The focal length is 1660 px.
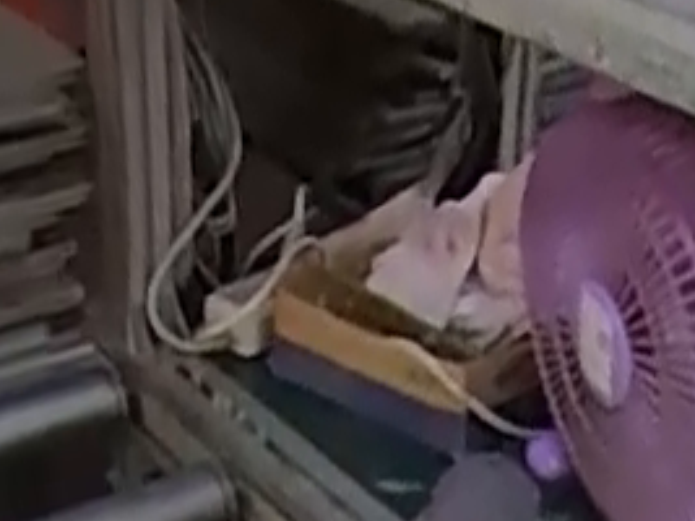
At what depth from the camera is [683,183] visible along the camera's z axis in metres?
0.918

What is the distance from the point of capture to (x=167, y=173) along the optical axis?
1470mm

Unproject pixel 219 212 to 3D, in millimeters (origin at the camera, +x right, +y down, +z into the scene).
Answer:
(-97, -37, 1277)

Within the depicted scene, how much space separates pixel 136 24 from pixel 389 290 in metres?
0.361

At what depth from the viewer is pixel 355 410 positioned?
1137 mm

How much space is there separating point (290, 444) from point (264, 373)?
0.141 m

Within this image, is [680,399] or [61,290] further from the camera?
[61,290]

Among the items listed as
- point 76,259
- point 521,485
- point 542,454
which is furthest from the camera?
point 76,259

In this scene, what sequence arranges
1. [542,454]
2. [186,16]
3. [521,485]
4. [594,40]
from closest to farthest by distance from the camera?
[594,40] < [521,485] < [542,454] < [186,16]

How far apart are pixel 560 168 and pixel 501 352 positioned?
0.203m

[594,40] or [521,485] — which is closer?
[594,40]

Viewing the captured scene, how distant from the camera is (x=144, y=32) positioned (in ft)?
4.628

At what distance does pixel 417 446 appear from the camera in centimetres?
109.7

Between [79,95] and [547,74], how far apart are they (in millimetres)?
435

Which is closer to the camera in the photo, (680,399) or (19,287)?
(680,399)

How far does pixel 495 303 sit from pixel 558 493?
16.0cm

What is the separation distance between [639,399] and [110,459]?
1.536ft

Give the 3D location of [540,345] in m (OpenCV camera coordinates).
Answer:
(0.124, 0.054, 1.064)

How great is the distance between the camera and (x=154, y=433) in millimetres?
1204

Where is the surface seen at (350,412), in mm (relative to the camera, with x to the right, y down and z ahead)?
(2, 104, 1137)

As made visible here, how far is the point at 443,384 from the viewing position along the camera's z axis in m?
1.110

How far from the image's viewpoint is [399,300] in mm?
1226

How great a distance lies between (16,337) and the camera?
4.183ft
